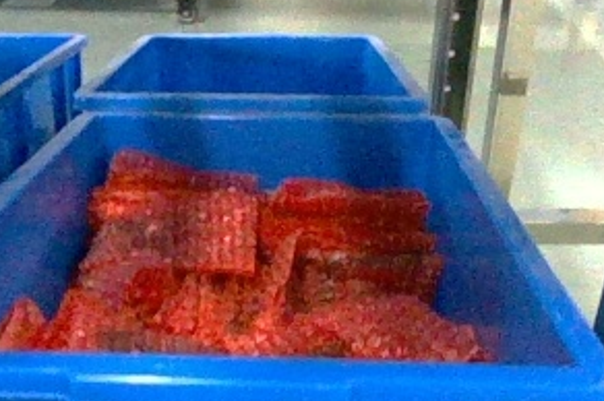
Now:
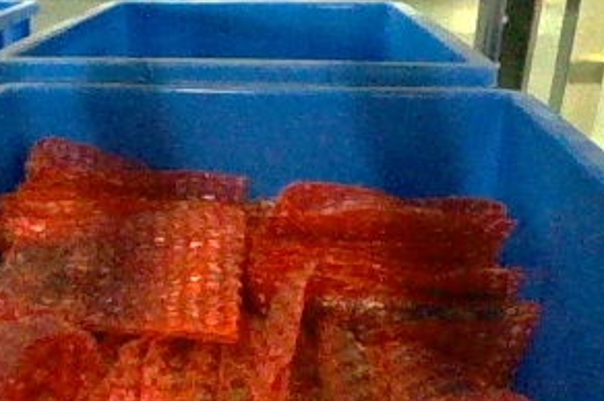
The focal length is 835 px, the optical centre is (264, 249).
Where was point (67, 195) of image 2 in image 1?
[139, 188]
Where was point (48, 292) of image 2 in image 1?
[134, 248]
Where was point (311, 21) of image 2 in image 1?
[304, 52]
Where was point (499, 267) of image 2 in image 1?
[421, 233]
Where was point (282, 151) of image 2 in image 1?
[281, 158]
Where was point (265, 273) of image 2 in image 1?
[270, 236]
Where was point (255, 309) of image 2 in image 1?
[264, 259]
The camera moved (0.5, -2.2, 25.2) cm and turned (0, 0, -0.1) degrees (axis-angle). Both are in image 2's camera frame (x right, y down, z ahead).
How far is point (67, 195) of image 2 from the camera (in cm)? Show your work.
Match in image 1: (139, 188)
Lens distortion: small
Corrected for the turn = (139, 188) rotated by (0, 0, 0.1) degrees = (139, 188)
Parallax in x = 139 - 67 = 72 px
Pixels from centre = 139 - 264 = -125 px
Depth = (focal length * move right - pixels from centre * move ahead) / parallax = (835 * 0.5 - (-125) * 25.2) / 72 = (417.5 - (-3150)) / 72 = 3567.5 / 72 = 49.5 cm
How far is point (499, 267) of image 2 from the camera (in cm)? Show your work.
Match in image 1: (421, 233)
Lens distortion: small
Corrected for the turn = (421, 233) rotated by (0, 0, 0.1) degrees = (421, 233)
Parallax in x = 421 - 499 = -78 px
Pixels from centre = 421 - 264 = 157 px
Depth = (focal length * move right - pixels from centre * move ahead) / parallax = (835 * 0.5 - 157 * 25.2) / (-78) = (417.5 - 3956.4) / (-78) = -3538.9 / (-78) = 45.4 cm
